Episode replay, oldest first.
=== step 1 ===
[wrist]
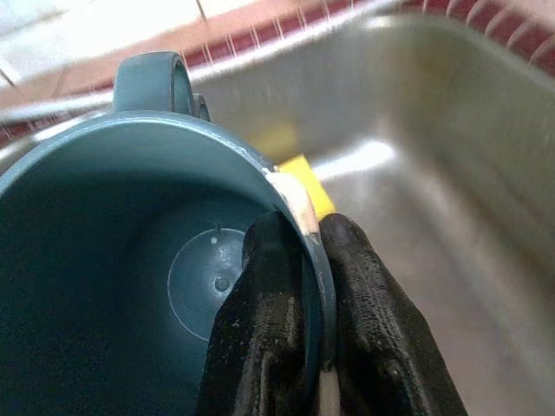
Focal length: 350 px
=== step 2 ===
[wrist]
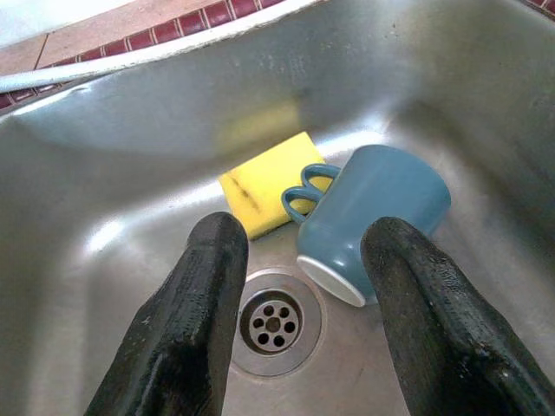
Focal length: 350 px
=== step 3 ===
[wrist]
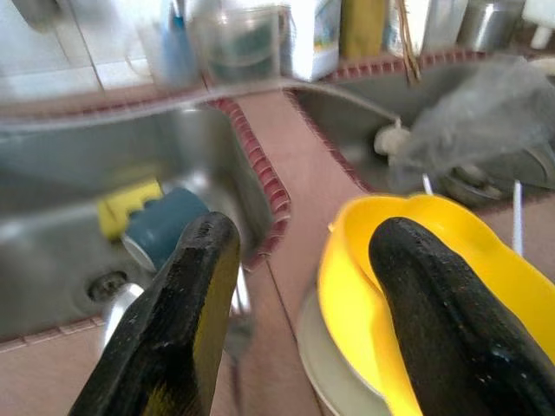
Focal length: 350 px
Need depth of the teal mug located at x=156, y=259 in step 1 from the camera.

13.8 cm

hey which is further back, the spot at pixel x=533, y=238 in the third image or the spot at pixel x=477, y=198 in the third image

the spot at pixel x=477, y=198 in the third image

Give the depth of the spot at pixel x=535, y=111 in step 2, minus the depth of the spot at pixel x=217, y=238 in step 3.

11.2 cm

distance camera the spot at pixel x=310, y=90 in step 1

28.8 cm

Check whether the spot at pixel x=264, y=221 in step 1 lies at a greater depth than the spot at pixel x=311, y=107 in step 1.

no

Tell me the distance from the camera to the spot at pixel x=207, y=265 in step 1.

14.1 cm

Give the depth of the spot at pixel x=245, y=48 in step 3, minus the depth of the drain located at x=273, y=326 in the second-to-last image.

15.6 cm

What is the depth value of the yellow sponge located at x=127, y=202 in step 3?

51.5 cm

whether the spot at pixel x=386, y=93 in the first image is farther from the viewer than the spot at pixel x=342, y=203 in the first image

no

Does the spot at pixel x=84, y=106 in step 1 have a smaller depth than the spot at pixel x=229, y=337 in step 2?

no

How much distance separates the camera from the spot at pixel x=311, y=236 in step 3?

27.3 cm

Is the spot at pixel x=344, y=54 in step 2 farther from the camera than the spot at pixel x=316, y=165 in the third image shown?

no

